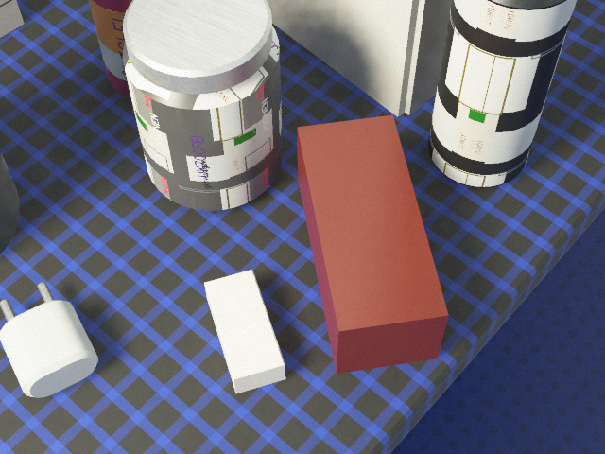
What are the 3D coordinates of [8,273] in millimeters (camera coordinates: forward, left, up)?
(479, 146, -23)

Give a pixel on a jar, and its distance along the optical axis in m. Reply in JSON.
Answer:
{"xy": [206, 97], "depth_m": 0.426}

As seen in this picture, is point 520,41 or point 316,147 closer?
point 520,41

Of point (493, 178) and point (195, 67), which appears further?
point (493, 178)

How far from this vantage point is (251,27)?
42.7cm

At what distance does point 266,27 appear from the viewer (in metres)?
0.427

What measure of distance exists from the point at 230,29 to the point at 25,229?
0.512ft

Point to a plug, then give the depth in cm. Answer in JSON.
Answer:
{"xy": [46, 346], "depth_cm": 43.0}

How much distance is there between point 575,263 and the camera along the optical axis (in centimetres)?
135.3

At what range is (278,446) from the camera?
429 mm

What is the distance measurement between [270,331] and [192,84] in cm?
11.7

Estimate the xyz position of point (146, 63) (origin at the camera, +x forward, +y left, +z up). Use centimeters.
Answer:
(41.7, 6.8, 7.1)

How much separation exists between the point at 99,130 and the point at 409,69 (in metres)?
0.172

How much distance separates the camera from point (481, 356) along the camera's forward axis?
1274 millimetres

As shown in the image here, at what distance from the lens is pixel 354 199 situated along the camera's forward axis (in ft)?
1.481

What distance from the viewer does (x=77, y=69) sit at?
0.555 m

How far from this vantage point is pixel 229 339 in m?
0.440

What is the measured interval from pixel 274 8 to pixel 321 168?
144mm

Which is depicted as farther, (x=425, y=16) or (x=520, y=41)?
(x=425, y=16)
